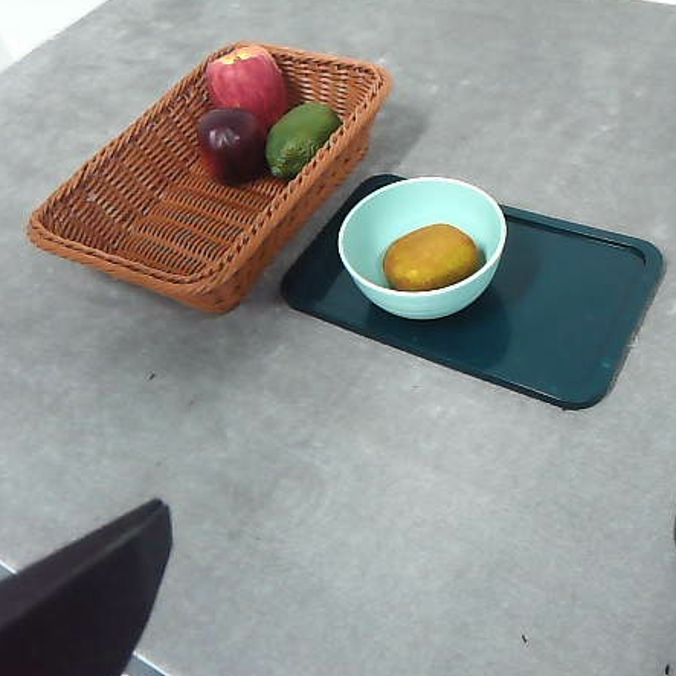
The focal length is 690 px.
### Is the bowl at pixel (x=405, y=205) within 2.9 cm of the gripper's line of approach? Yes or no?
yes

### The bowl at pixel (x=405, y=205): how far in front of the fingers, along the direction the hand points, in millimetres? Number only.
429

